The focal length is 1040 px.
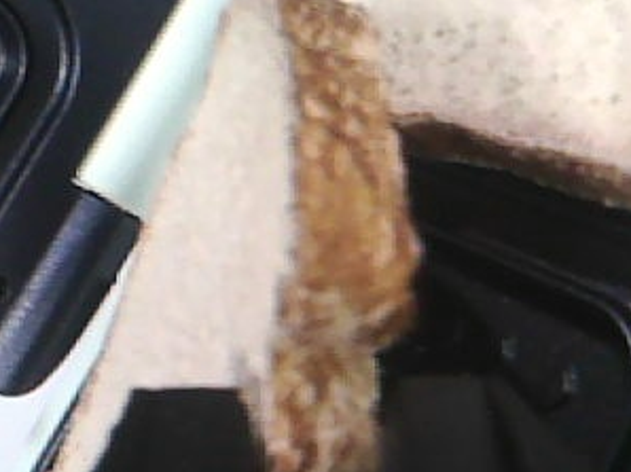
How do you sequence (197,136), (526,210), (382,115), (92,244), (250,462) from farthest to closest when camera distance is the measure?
1. (92,244)
2. (526,210)
3. (197,136)
4. (382,115)
5. (250,462)

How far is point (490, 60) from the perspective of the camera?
6.94 inches

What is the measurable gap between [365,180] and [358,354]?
1.9 centimetres

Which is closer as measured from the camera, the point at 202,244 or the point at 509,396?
the point at 509,396

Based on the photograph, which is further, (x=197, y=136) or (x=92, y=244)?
(x=92, y=244)

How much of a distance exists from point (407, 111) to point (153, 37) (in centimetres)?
8.5

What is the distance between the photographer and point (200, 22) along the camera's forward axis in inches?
9.71

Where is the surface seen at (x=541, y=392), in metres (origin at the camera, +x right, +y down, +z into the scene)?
(0.037, 0.025, 0.173)

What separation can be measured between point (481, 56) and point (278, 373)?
0.09 m

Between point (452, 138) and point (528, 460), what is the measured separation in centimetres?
9.7

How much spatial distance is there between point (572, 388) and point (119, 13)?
13.6 centimetres

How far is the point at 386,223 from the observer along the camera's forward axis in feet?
0.37

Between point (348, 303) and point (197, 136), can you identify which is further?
point (197, 136)

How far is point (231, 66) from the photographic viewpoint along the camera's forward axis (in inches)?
5.86

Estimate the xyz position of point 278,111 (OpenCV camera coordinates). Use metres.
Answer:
(-0.004, -0.015, 0.122)

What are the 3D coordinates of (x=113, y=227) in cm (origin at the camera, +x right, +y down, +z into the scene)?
(-4.8, -0.2, 24.8)

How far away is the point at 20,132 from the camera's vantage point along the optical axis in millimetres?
236

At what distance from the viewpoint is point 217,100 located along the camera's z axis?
0.15 m

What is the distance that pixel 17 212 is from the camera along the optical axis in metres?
0.24

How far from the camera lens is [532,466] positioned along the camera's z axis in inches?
3.60

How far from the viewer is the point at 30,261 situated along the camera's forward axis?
242 mm

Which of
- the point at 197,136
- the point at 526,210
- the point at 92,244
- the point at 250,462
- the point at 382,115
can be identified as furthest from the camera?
the point at 92,244
